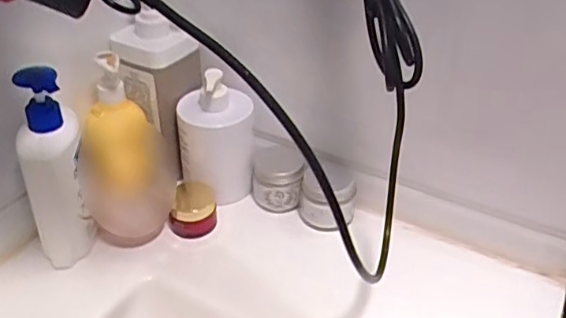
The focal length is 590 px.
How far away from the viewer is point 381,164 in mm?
640

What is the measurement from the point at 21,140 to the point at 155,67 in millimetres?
168

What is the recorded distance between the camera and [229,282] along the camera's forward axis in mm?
592

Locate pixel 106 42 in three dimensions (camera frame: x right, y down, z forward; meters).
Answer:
(-0.196, -0.130, 0.652)

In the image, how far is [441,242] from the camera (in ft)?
2.109

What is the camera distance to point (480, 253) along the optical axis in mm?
626

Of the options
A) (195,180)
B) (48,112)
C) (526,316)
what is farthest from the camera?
(195,180)

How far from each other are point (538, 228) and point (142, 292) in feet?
1.309

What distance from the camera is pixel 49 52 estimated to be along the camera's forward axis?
2.037ft

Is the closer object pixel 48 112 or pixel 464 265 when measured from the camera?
pixel 48 112

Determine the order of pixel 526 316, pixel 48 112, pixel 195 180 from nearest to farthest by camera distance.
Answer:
pixel 48 112
pixel 526 316
pixel 195 180

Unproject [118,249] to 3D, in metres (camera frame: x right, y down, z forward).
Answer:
(-0.176, 0.098, 0.630)

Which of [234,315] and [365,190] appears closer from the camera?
[234,315]

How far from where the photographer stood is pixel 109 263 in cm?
61.7

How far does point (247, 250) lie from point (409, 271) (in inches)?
7.53

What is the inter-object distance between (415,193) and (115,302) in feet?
1.085

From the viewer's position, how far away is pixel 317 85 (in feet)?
2.303

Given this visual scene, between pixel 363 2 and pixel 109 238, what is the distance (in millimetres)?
368

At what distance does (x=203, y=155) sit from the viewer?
2.155ft

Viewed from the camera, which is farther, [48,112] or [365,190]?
[365,190]

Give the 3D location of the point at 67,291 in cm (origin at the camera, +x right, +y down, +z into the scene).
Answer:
(-21.7, 13.4, 59.0)

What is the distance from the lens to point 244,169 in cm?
66.4

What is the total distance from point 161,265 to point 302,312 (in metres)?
0.154
